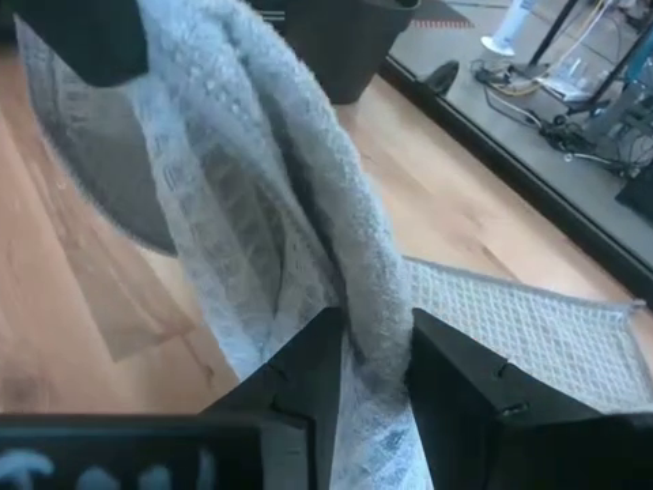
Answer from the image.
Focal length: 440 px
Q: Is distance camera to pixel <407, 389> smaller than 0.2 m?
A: Yes
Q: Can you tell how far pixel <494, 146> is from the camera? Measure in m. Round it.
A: 0.42
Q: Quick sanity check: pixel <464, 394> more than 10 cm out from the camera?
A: No
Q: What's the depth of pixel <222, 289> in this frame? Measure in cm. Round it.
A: 11
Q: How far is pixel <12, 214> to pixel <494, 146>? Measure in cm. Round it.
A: 38
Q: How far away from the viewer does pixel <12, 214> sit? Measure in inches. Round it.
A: 9
